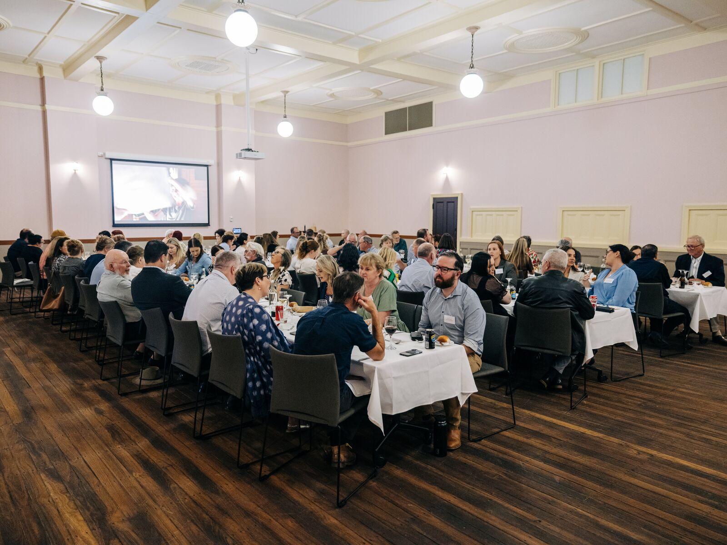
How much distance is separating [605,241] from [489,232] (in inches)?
106

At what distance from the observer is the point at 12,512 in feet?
9.48

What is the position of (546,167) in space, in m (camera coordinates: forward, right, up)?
(10.55, 3.84, 2.21)

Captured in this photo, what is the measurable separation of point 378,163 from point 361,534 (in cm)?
1249

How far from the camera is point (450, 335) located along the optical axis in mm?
3889

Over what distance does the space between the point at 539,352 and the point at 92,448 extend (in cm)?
368

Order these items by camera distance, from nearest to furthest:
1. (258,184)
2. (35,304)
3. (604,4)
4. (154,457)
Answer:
(154,457) → (604,4) → (35,304) → (258,184)

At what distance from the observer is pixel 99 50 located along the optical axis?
8.69 metres

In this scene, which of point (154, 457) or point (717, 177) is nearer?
point (154, 457)

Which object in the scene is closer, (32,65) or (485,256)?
(485,256)

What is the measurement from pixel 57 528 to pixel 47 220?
9.77 m

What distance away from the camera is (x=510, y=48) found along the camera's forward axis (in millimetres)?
8789

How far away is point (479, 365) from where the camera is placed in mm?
3803

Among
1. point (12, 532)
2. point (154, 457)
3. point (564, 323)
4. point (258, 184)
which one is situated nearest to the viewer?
point (12, 532)

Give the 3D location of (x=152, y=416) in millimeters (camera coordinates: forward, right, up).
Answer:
(4270, -1795, -1227)

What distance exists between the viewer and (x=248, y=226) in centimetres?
1319

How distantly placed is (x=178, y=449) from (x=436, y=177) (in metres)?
10.3

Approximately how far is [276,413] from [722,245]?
8460 mm

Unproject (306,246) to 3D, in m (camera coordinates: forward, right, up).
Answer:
(6.61, -0.75, 0.34)

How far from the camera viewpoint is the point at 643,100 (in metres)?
9.02

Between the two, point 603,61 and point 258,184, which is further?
point 258,184

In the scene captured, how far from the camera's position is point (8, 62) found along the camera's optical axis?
9.95m

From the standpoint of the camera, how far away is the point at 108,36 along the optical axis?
8.28 meters
